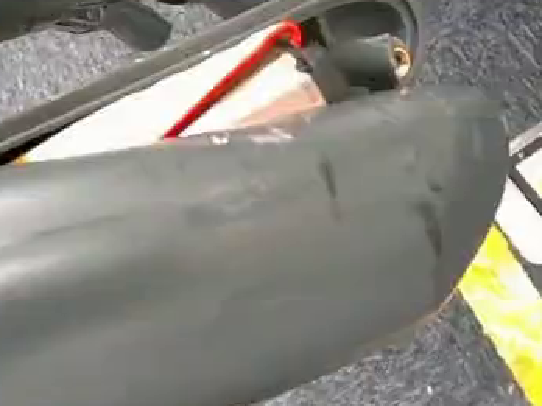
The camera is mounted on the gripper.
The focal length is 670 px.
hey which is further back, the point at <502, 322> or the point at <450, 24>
The point at <450, 24> sits farther back.

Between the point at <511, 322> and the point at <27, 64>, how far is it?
Close to 71.5 cm.

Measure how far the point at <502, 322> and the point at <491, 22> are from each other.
Just about 32.2 cm.

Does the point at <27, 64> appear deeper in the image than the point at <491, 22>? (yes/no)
Yes.

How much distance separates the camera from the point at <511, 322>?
It's about 62.3 cm away.

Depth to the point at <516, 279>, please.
That's 63.3 cm.

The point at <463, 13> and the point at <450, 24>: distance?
Straight line: 1.8 cm.

